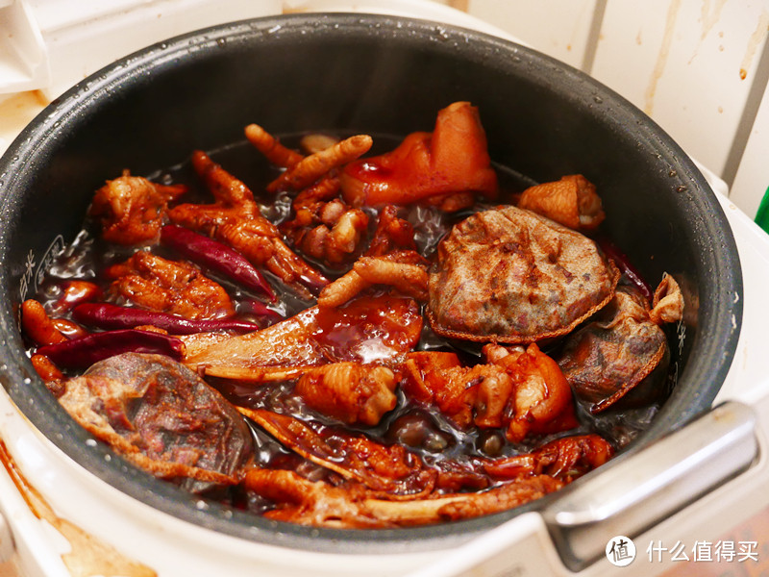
Query: i need the depth for the dried red chili pepper at column 153, row 318
a) 40.1 cm b) 23.2 cm
Result: a
Query: The dried red chili pepper at column 153, row 318, length end to end?
a) 6.2 cm b) 3.1 cm c) 12.4 cm d) 1.6 cm
Result: a
